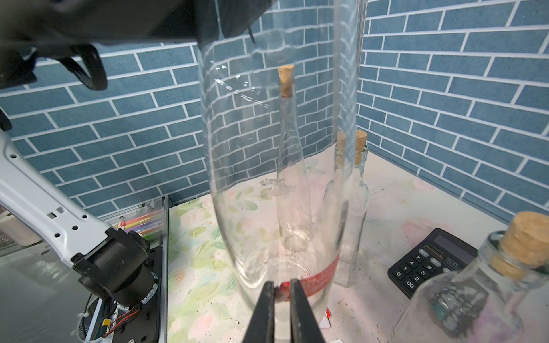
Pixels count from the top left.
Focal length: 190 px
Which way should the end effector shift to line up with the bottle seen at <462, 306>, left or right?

right

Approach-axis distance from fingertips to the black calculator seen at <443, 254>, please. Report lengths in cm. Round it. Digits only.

21

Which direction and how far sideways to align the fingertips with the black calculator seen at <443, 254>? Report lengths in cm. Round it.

31 to the right

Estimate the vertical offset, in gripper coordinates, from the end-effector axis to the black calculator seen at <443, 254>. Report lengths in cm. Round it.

20 down

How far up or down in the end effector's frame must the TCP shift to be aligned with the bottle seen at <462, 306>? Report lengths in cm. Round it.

6 down

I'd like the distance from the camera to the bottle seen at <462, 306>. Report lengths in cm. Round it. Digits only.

15

